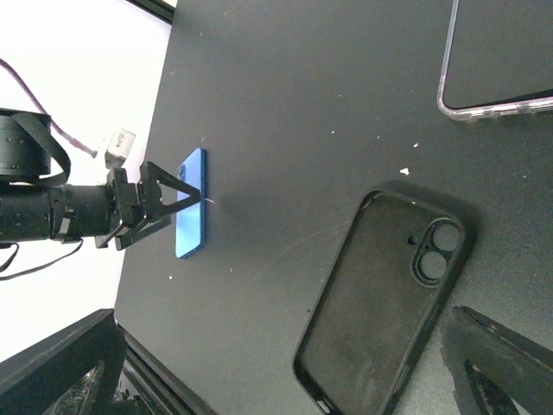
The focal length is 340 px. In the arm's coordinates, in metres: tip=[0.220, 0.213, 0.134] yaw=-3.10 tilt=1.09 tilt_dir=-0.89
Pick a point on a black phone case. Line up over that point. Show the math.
Black phone case: at (375, 315)
Going straight down, the gripper lands at: (470, 326)
Gap right in the image ≈ -0.058 m
Gap up in the image ≈ 0.007 m
Image right, in the arm's axes = (cos(yaw), sin(yaw)) = (cos(-3.10), sin(-3.10)) = (-0.999, -0.042)
Image up, in the arm's axes = (-sin(yaw), cos(yaw)) = (0.042, -0.999)
Move = gap right * image right + gap up * image up = -0.058 * (-0.999, -0.042) + 0.007 * (0.042, -0.999) = (0.058, -0.005) m
Goal = tip + move = (0.220, 0.213) + (0.058, -0.005) = (0.278, 0.208) m
Distance to move = sqrt(0.058^2 + (-0.005)^2) = 0.058 m
Lined up before moving (within 0.02 m)? 0.058 >= 0.02, so no
